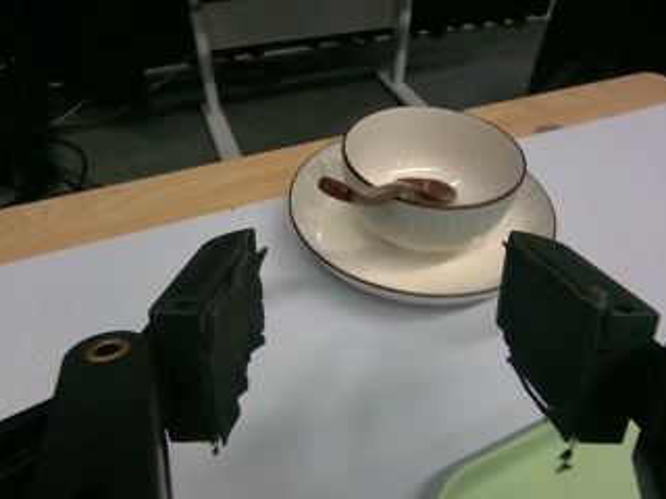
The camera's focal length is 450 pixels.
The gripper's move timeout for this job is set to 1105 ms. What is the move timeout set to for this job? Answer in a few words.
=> 1105 ms
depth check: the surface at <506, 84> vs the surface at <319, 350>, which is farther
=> the surface at <506, 84>
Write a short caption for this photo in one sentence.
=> A gripper faces a dark-rimmed bowl and plate with a spoon on a white-covered table.
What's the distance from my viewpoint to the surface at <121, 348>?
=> 6.9 cm
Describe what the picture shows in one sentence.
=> Two dark gripper fingers reach over a white surface toward a pale bowl on a plate, with a brown spoon resting in the bowl and part of a light green object at the bottom edge.
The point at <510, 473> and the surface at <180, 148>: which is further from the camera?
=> the surface at <180, 148>
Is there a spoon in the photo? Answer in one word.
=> Yes
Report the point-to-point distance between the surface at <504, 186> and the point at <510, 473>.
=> 16.4 cm
